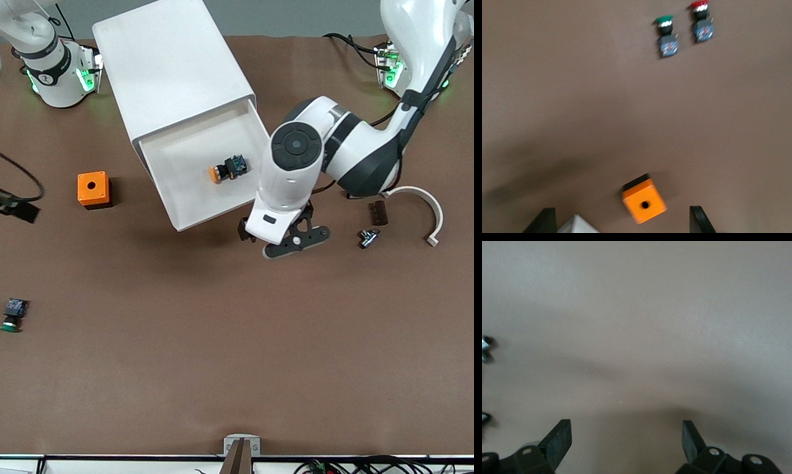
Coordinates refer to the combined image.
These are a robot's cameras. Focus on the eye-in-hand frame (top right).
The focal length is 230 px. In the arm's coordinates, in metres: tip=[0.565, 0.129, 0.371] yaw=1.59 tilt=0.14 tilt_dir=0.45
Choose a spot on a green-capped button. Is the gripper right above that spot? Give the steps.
Green-capped button: pixel (666, 36)
Where the gripper would land: (621, 114)
Offset right in the image ~ 0.096 m
Offset up in the image ~ 0.165 m
Image right, in the arm's axes = (cos(yaw), sin(yaw)) = (cos(1.59), sin(1.59)) = (-0.019, 1.000)
Image up, in the arm's axes = (-sin(yaw), cos(yaw)) = (-1.000, -0.019)
Move = offset right * image right + offset up * image up = 0.096 * (-0.019, 1.000) + 0.165 * (-1.000, -0.019) = (-0.167, 0.093) m
Target = tip + move = (0.565, 0.129) + (-0.167, 0.093) = (0.398, 0.222) m
Length of the move = sqrt((-0.167)**2 + 0.093**2) = 0.191 m
Lined up (within 0.02 m)? 0.191 >= 0.02, so no
